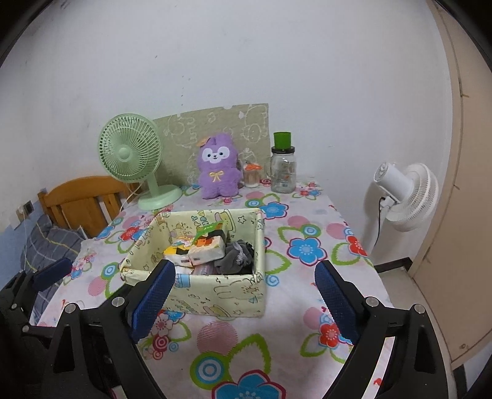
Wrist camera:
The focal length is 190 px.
Which way, right or left, would the green desk fan travel in the picture if someone kicked it straight away from the purple plush toy?
=> left
Sweeping your eyes across from the right edge, would the green desk fan be seen before or after the midpoint?
=> after
